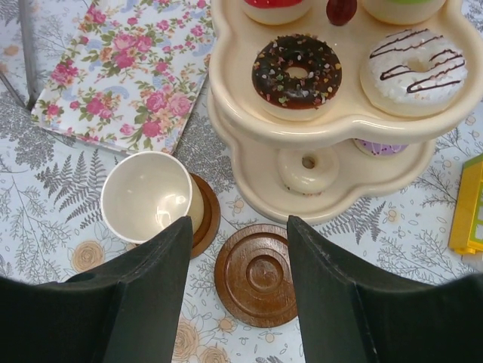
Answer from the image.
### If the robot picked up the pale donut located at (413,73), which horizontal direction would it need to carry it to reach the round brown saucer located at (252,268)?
left

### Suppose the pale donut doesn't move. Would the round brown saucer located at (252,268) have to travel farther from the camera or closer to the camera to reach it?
closer

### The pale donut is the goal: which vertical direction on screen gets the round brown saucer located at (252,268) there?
up

